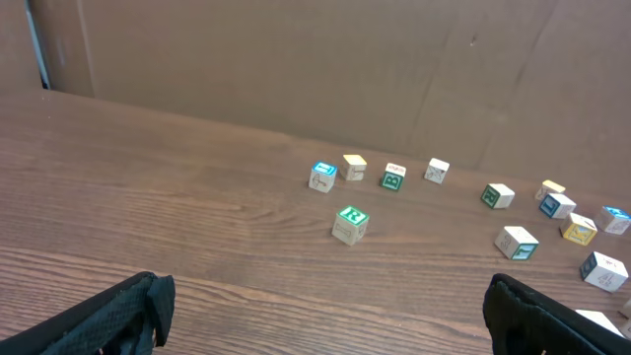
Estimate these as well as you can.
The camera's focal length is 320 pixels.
1. Does the pale cube at <603, 271> appear on the right-hand side relative to the gripper? Return a boolean.
True
2. Estimate how far the blue-lettered cube at <322, 171> sits to the left or right of the gripper tips.
Right 0.4 inches
3. How far ahead along the tool axis is the blue-lettered cube at <322, 171> from the TCP?
13.3 inches
4. How far to go forward till I'm level with the pale cube at <603, 271>?
8.5 inches
